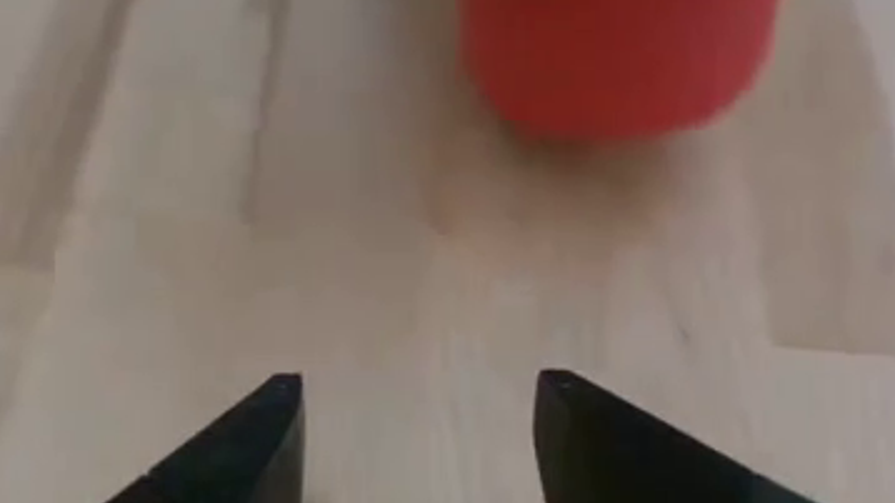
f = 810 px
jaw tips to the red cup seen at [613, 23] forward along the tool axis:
99 millimeters
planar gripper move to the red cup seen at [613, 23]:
52 millimeters to the right; 43 millimeters up
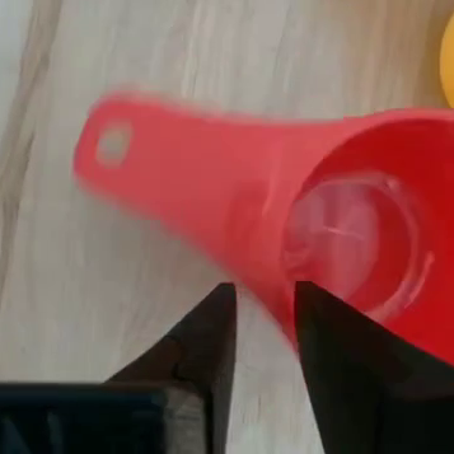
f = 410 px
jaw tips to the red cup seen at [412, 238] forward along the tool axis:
36 millimeters
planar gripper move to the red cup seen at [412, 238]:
54 millimeters to the right; 3 millimeters up
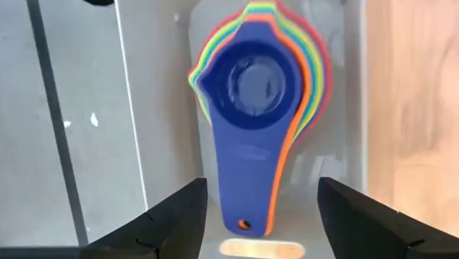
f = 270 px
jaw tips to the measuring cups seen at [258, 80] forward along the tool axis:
57 millimeters
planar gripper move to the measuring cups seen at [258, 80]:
2 millimeters to the left; 36 millimeters up
